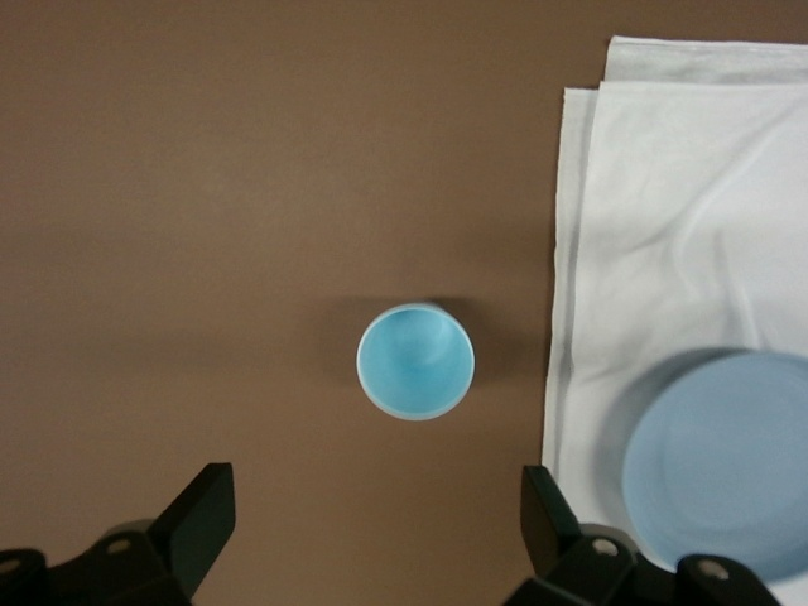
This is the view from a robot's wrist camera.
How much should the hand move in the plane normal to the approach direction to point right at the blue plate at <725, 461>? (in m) You'd move 0.268 metres right and 0.082 metres down.
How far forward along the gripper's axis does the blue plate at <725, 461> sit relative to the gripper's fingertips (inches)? Around 8.8 inches to go.
